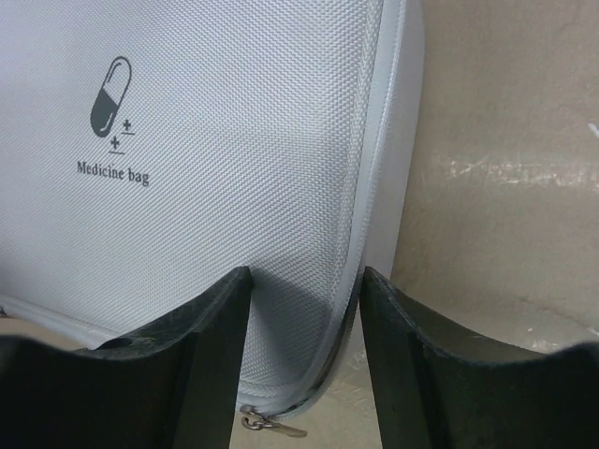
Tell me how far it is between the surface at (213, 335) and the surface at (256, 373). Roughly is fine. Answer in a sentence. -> The distance from the surface at (213, 335) to the surface at (256, 373) is 7 centimetres.
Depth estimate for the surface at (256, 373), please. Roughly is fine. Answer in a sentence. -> The picture puts the surface at (256, 373) at a depth of 15 centimetres.
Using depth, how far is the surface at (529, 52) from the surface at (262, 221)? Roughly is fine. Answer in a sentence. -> Measured point to point, the surface at (529, 52) and the surface at (262, 221) are 16 centimetres apart.
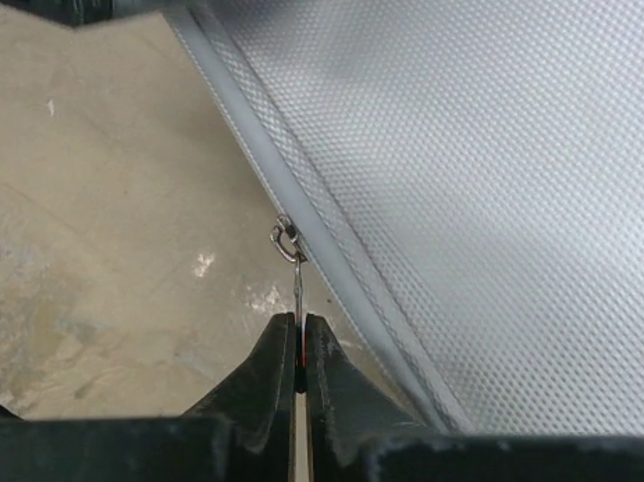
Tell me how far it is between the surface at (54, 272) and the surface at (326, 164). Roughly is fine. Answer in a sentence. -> The distance from the surface at (54, 272) to the surface at (326, 164) is 18 centimetres.
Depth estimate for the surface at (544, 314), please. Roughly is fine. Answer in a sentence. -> The picture puts the surface at (544, 314) at a depth of 12 centimetres.
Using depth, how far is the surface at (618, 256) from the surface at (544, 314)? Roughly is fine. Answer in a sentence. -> Measured point to point, the surface at (618, 256) and the surface at (544, 314) are 2 centimetres apart.
